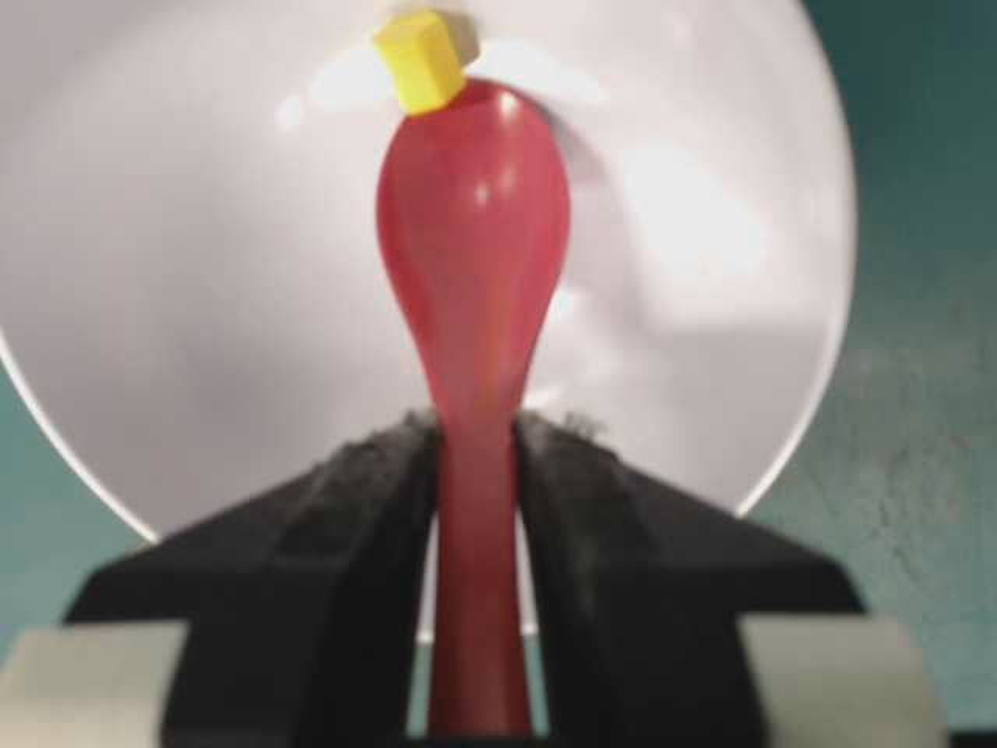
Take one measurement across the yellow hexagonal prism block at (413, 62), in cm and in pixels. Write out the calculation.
Actual size ≈ 1.4 cm
Edges: (388, 71), (458, 48)
Size in the image = √((458 - 388)² + (71 - 48)²) = 74 px
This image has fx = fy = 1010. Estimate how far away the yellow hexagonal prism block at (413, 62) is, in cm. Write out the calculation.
Depth = focal length × actual size / size in the image = 1010 × 1.4 / 74 = 19.1 cm
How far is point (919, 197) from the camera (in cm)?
21.5
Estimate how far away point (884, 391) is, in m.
0.238
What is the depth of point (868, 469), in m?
0.248
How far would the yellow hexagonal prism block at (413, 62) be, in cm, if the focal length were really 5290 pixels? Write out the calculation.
Depth = focal length × actual size / size in the image = 5290 × 1.4 / 74 = 100.1 cm
